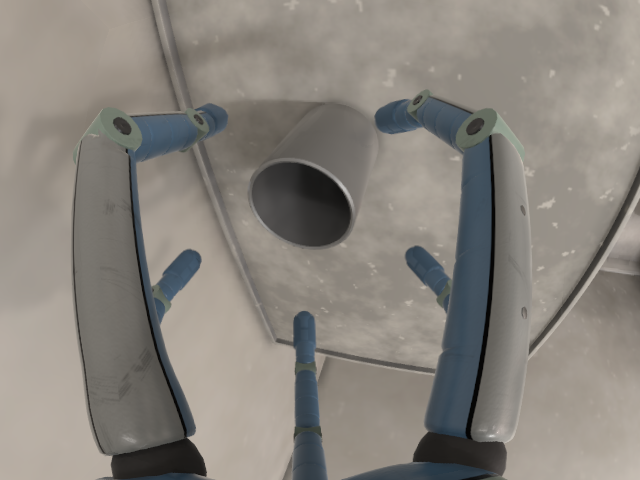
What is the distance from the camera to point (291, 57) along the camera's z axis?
224 millimetres

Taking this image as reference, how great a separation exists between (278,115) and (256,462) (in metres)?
0.692

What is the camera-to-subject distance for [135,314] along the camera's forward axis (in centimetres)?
4.1

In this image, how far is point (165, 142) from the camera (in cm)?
8.1

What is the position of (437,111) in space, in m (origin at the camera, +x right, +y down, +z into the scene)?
(0.037, -0.041, 0.088)

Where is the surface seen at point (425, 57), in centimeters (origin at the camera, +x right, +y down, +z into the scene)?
(7.8, -13.5, 19.4)

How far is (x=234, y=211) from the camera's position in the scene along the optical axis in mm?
372

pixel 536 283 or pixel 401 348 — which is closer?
pixel 536 283

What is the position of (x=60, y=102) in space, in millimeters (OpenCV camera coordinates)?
(-186, -99, 153)

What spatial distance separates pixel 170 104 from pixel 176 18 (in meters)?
0.087

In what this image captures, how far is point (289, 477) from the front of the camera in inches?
30.32

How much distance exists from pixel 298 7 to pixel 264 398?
64.8 centimetres

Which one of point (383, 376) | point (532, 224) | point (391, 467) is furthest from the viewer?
point (383, 376)

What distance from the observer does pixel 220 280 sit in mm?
400

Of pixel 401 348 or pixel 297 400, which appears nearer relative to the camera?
pixel 297 400

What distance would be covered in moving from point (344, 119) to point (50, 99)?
0.724 ft

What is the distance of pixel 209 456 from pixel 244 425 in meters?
0.119

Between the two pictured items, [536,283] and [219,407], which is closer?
[536,283]

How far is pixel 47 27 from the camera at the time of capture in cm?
12.0

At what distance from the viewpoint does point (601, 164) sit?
0.189m

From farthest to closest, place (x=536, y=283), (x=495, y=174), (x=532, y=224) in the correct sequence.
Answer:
(x=536, y=283), (x=532, y=224), (x=495, y=174)

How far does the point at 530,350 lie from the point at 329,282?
33.2 centimetres

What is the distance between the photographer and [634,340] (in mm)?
841
